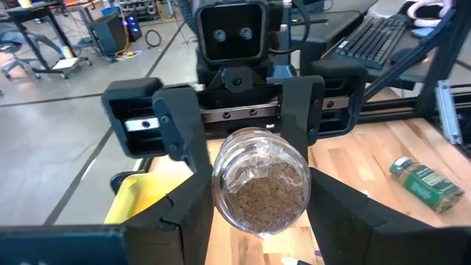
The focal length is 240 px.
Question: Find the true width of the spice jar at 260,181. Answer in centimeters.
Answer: Just about 3.8 cm.

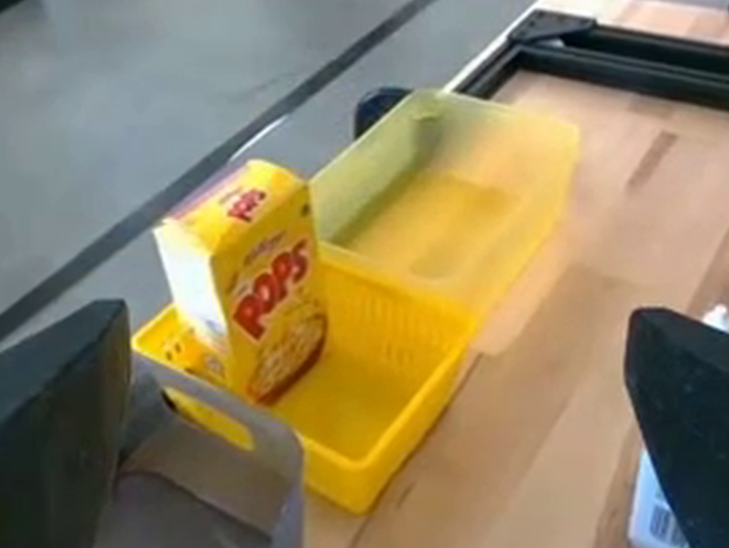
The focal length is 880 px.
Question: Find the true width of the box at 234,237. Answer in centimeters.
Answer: Just about 7.8 cm.

